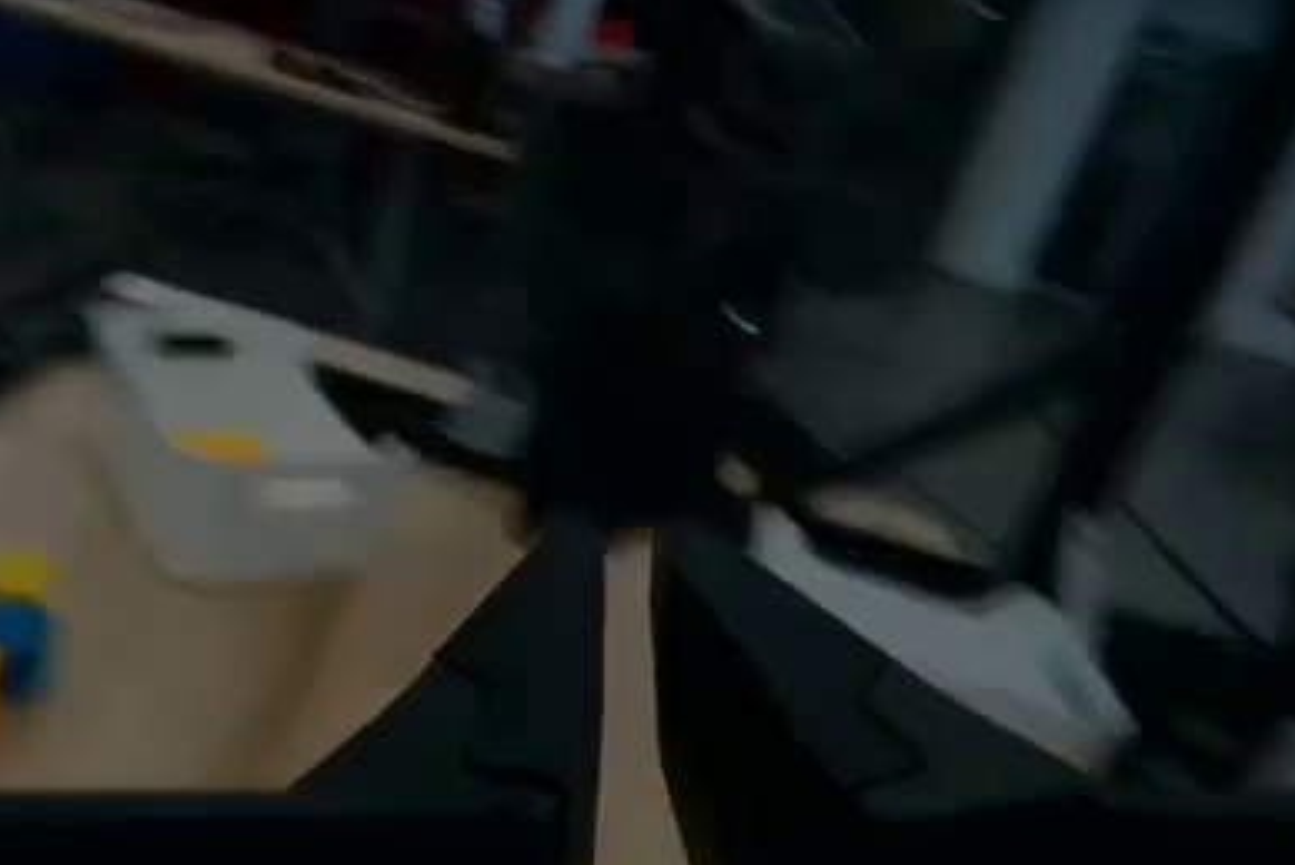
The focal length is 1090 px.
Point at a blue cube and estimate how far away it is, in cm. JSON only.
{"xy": [11, 626], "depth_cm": 45.9}
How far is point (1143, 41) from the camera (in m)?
4.418
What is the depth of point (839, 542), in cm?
80.1
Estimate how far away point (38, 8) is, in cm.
263.8
